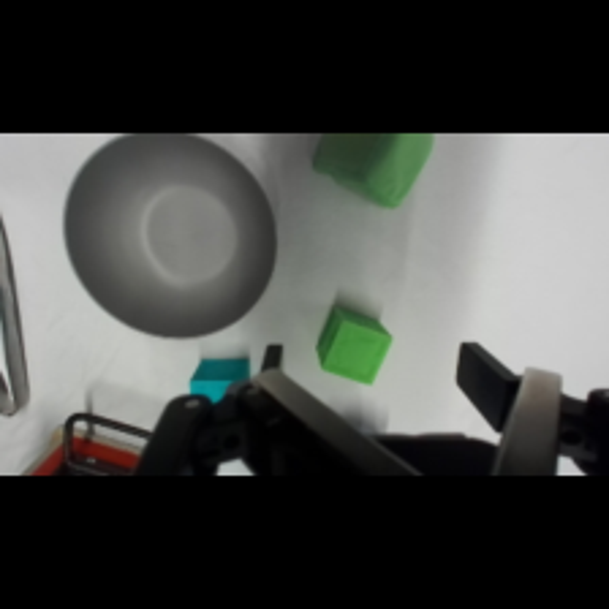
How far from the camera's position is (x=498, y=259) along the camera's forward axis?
1.210 feet

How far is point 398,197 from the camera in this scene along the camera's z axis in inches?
12.71

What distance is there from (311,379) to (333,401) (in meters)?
0.040

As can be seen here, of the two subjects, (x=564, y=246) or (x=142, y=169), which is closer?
(x=142, y=169)

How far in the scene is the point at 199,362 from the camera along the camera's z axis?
1.218ft

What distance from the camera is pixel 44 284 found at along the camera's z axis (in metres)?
0.341

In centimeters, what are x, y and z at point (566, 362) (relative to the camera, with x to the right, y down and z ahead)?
(32.6, 6.8, 41.0)

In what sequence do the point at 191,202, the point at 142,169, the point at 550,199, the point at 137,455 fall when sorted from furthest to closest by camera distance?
the point at 137,455, the point at 550,199, the point at 191,202, the point at 142,169

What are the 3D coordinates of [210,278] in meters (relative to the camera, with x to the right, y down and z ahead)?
(-0.100, -0.032, 0.346)

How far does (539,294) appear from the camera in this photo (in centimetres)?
38.4

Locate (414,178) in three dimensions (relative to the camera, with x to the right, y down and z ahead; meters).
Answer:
(0.107, -0.128, 0.322)

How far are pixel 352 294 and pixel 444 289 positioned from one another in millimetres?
106

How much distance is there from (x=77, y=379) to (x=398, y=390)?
1.221ft

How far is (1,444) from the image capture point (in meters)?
0.383

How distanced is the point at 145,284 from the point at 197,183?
0.369ft

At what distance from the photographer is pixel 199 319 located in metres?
0.320

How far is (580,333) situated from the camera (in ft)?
1.314

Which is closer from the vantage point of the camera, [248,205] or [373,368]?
[248,205]

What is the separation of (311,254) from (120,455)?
1.041ft

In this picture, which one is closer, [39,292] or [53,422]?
[39,292]

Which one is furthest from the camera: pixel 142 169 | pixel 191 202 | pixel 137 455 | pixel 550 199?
pixel 137 455

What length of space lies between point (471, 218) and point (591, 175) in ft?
0.441

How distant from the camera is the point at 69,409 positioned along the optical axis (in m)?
0.378
